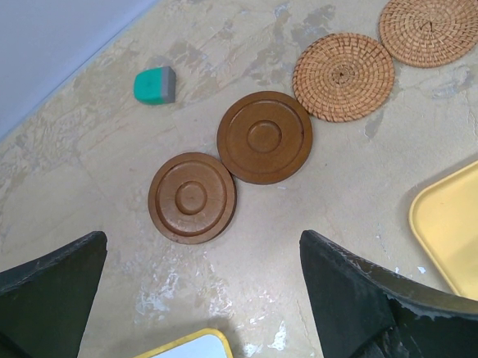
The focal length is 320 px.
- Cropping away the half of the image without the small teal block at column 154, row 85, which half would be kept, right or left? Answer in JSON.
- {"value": "left"}
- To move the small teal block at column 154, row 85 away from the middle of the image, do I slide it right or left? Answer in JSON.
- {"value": "left"}
